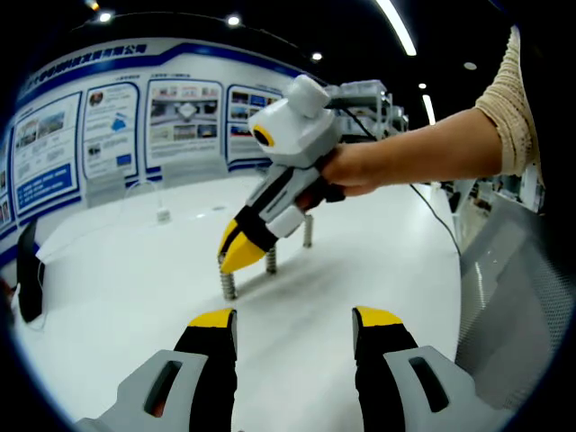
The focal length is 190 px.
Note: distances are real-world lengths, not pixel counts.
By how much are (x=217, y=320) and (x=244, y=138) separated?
2.557 meters

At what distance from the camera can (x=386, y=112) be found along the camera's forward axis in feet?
7.135

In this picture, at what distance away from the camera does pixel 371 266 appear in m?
0.274

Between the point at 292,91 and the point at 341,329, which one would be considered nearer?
the point at 292,91

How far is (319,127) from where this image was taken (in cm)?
15.0

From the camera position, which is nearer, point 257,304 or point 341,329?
point 341,329

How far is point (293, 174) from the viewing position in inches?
7.09

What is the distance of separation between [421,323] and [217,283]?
26.1 cm

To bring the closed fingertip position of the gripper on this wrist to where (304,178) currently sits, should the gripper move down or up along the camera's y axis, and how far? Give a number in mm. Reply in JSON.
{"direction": "up", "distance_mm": 95}

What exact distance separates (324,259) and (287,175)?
159 mm

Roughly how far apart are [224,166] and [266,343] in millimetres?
1186

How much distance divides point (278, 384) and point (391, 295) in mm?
174

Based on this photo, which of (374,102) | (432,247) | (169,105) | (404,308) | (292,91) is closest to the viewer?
(292,91)

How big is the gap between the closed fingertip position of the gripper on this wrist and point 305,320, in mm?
81

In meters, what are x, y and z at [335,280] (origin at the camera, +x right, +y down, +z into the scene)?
(0.060, 0.081, 0.246)

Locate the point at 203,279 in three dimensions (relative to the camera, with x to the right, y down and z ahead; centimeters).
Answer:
(-12.0, 8.1, 23.6)

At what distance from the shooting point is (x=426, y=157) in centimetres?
16.0

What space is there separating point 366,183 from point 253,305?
18.6 centimetres

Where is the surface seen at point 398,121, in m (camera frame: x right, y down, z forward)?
(1.857, -1.710, 2.600)

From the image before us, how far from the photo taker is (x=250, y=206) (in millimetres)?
203

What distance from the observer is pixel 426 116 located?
3053 millimetres

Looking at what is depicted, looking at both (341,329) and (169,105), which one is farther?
(169,105)

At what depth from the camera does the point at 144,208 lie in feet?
1.766

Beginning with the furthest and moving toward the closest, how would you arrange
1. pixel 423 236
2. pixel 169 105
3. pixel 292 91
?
1. pixel 169 105
2. pixel 423 236
3. pixel 292 91

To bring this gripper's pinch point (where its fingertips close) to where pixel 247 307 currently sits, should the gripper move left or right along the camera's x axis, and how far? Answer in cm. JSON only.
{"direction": "left", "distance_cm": 5.2}

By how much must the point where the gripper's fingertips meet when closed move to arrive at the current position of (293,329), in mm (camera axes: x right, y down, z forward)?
(0, 51, 54)

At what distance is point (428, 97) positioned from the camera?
2804 millimetres
